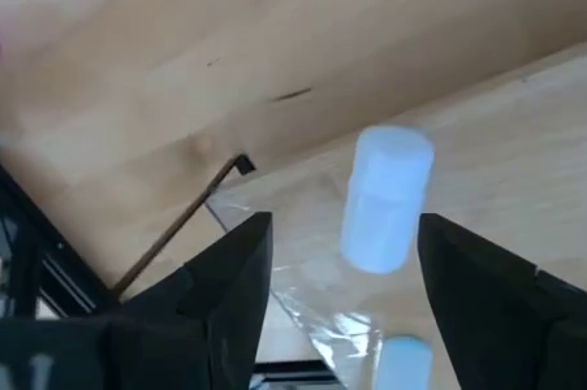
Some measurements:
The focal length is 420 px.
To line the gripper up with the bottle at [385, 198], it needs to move 2.1 cm to the right.
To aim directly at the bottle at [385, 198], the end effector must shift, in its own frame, down.
